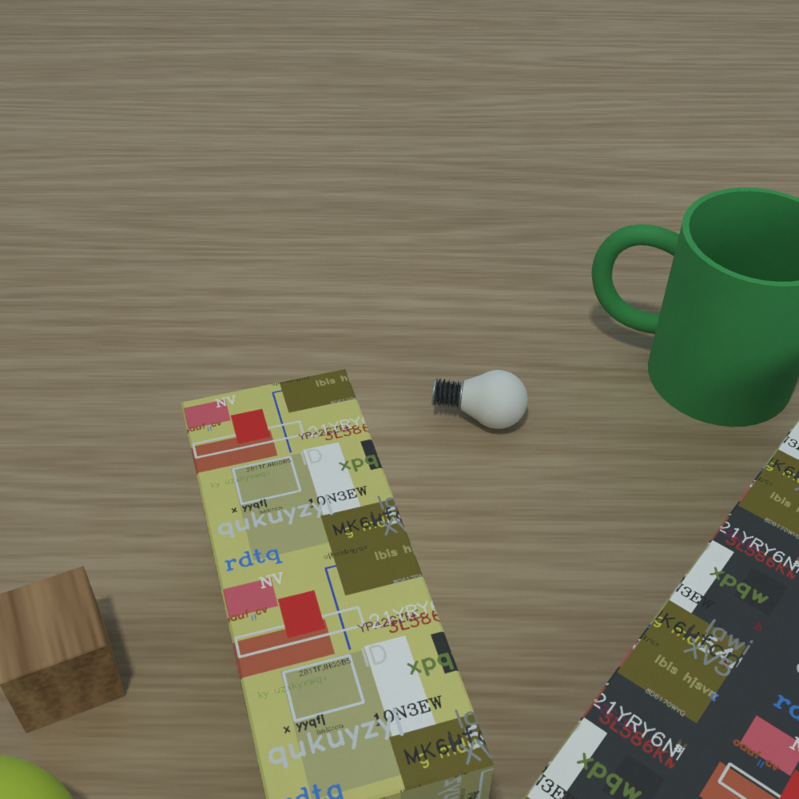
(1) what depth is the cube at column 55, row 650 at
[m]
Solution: Somewhere near 0.376 m.
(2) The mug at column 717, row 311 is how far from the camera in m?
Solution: It's 0.460 m away.
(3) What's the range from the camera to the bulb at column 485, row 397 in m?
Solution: Roughly 0.484 m.
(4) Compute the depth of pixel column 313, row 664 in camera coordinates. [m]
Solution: Maybe 0.317 m.
